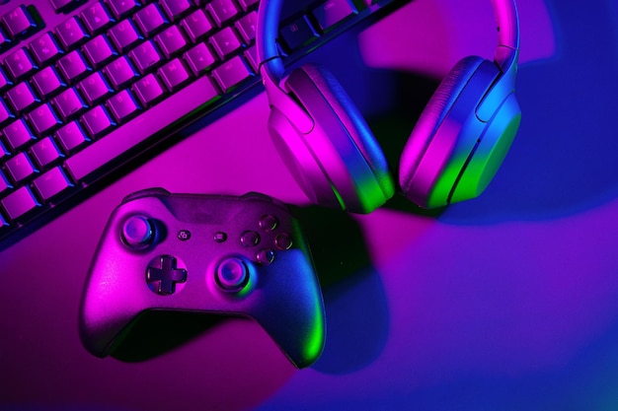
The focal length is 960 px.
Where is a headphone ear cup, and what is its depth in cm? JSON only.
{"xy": [456, 139], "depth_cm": 57.0}
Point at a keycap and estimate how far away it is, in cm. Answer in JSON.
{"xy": [140, 128], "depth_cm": 63.4}
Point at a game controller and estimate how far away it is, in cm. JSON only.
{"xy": [204, 269], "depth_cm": 62.1}
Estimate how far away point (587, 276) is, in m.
0.650
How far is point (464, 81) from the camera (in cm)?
57.9
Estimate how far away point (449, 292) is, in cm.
65.0
